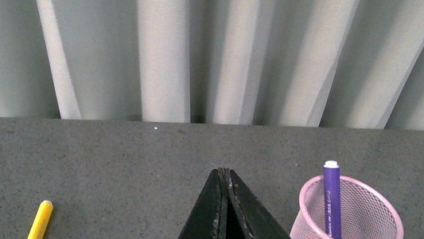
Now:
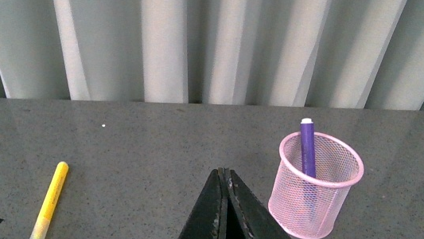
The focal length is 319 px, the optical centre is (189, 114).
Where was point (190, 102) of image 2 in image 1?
[192, 121]
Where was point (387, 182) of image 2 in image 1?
[418, 225]
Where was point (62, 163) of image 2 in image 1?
[45, 203]
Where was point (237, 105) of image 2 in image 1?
[245, 125]
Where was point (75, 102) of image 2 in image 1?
[64, 121]
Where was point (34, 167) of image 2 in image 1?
[14, 205]
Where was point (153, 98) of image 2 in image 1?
[152, 116]
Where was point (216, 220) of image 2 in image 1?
on the gripper
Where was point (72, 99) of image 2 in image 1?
[62, 117]
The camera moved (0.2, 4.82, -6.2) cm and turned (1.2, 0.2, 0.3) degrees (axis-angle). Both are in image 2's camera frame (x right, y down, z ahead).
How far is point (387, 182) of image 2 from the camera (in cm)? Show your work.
Match in image 1: (418, 225)
Lens distortion: small
Without the rotation = (418, 225) rotated by (-1.2, -0.2, -0.3) degrees = (419, 231)
Disparity in y = 231 − 182 = 49 px
Pixels from centre = 231 − 114 = 117 px
Depth = (focal length × move down − pixels from centre × move ahead) ÷ disparity = (319 × 4.82 − 117 × (-6.2)) ÷ 49 = (1537.58 − (-725.4)) ÷ 49 = 2262.98 ÷ 49 = 46.2 cm
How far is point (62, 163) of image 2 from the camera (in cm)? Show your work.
Match in image 1: (45, 203)
Lens distortion: small
Without the rotation = (45, 203) rotated by (-1.2, -0.2, -0.3) degrees = (43, 211)
Disparity in y = 211 − 163 = 48 px
Pixels from centre = 211 − 114 = 97 px
Depth = (focal length × move down − pixels from centre × move ahead) ÷ disparity = (319 × 4.82 − 97 × (-6.2)) ÷ 48 = (1537.58 − (-601.4)) ÷ 48 = 2138.98 ÷ 48 = 44.6 cm
